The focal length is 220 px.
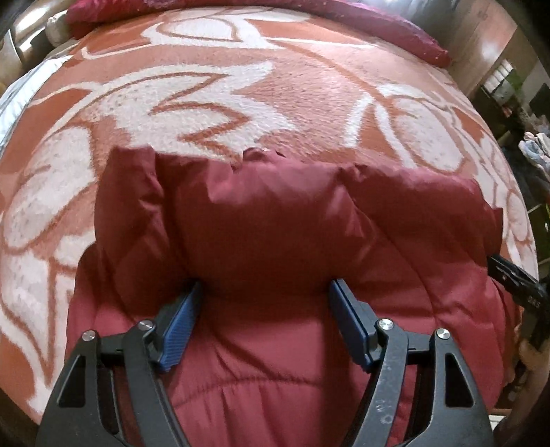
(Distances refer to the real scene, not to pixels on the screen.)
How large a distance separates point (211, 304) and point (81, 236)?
0.529 ft

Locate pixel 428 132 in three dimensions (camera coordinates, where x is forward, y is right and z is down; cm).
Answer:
(31.5, 30.4, -17.8)

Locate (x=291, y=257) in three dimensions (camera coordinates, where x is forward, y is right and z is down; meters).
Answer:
(0.106, 0.008, 0.017)

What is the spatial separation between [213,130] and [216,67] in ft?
0.500

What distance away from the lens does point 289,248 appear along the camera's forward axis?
104 millimetres

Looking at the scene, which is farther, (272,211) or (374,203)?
(374,203)

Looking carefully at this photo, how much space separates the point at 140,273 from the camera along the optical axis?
0.097 metres

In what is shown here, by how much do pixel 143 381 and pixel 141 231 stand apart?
0.243 feet

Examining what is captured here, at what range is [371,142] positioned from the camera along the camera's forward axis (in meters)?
0.261

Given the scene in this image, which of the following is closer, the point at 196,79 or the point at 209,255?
the point at 209,255

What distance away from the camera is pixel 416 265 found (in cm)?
12.1

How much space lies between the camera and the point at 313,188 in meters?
0.103

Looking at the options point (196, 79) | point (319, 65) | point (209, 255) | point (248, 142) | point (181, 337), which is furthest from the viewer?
point (319, 65)

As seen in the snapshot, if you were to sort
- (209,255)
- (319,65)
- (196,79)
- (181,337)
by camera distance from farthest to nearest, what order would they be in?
1. (319,65)
2. (196,79)
3. (209,255)
4. (181,337)

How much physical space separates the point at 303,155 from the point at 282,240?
0.506 feet

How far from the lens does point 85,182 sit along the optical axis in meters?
0.171

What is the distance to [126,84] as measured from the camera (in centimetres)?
23.2

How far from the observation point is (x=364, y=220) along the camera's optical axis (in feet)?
0.384

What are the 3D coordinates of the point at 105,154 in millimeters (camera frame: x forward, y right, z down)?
(188, -200, -83)

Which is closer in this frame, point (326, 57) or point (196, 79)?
point (196, 79)

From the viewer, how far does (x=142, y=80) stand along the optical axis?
239mm

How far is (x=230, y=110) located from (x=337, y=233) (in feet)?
0.696
